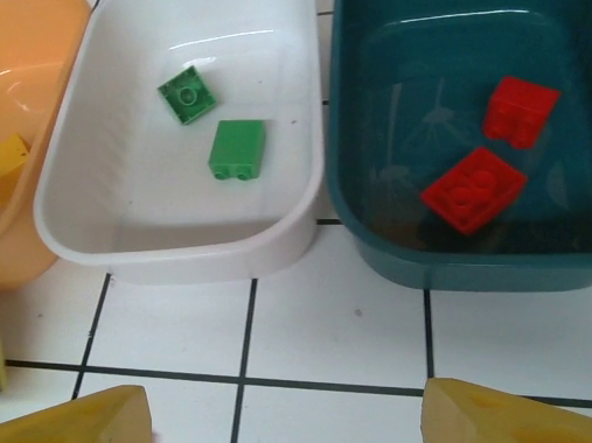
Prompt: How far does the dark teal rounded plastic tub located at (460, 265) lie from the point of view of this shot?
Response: approximately 19.7 cm

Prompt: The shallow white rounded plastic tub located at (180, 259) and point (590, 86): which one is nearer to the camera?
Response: the shallow white rounded plastic tub located at (180, 259)

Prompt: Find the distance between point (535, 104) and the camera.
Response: approximately 27.4 cm

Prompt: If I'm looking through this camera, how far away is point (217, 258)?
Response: approximately 22.0 cm

